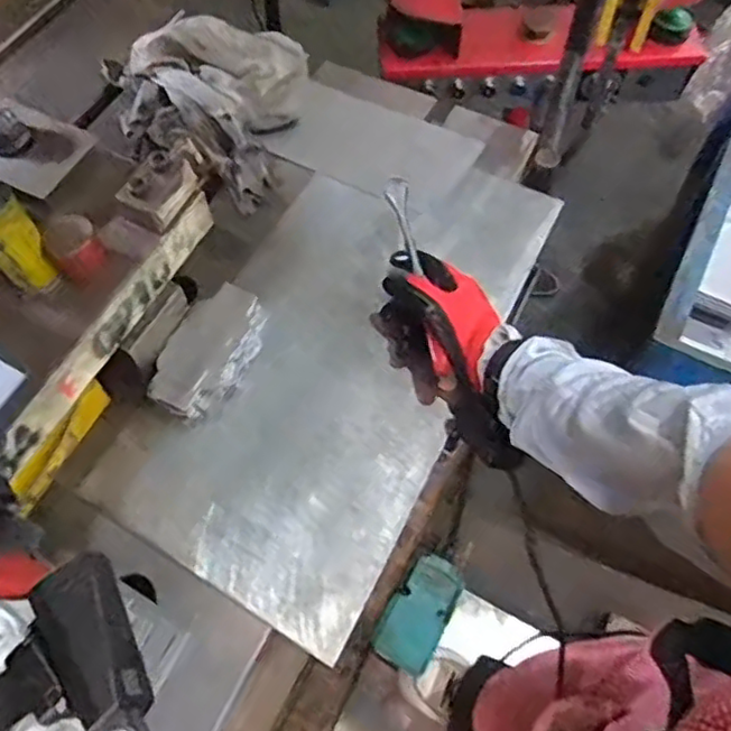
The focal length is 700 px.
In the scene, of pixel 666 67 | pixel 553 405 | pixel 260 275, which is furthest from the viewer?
pixel 666 67

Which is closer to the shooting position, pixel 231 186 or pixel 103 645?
pixel 103 645

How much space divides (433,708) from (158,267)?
0.95m

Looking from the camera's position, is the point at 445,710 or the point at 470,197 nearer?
the point at 470,197

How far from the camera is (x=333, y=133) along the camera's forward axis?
80.6 cm

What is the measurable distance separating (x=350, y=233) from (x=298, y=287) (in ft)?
0.30

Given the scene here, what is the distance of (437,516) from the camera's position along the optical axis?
1427mm

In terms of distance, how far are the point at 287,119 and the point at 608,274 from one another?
59.09 inches

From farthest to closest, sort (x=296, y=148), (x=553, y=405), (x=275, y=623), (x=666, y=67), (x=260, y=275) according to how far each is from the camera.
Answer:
(x=666, y=67) → (x=296, y=148) → (x=260, y=275) → (x=275, y=623) → (x=553, y=405)

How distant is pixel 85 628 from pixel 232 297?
388 millimetres

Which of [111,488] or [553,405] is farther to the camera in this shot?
[111,488]

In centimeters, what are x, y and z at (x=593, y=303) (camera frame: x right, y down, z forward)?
(64.3, -18.6, 204.1)

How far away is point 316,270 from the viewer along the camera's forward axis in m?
0.74

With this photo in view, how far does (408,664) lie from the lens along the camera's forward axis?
4.155 ft

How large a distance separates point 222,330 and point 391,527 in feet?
0.74

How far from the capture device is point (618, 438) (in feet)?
1.49

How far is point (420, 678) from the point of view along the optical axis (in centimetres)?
125.4

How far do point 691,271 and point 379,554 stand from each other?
2.943ft

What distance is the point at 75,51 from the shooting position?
0.93m

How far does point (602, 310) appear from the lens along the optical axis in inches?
80.86

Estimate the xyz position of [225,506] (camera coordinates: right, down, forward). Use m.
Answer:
(-0.122, 0.118, 0.628)

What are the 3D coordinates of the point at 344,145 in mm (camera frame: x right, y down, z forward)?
(-25, -262, 807)

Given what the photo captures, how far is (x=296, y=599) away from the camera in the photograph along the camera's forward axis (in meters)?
0.60
